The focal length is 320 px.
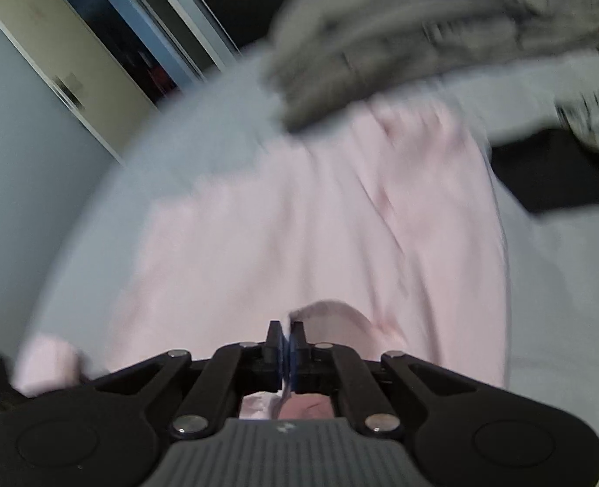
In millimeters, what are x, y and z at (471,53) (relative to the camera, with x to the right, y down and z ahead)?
(318, -348, 470)

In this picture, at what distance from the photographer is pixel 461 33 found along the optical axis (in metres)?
0.468

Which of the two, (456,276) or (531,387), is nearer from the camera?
(531,387)

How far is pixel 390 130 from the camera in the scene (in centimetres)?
40.2

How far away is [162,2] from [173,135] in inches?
137.79

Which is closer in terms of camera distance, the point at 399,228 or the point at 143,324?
the point at 399,228

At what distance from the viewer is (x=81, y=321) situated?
0.594m

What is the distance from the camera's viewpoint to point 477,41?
463mm

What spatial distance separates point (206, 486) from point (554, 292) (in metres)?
0.310

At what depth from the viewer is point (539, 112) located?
0.359m

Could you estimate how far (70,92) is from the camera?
173.6 cm

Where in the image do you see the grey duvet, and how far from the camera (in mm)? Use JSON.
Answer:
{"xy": [424, 22], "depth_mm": 472}

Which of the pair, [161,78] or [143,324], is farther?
[161,78]

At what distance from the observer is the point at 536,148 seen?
1.008 ft

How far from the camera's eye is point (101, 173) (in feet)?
6.507

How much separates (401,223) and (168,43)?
3946 millimetres

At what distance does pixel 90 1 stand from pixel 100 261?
372.2cm

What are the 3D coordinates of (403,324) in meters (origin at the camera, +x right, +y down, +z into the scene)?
(0.083, 0.064, 0.249)
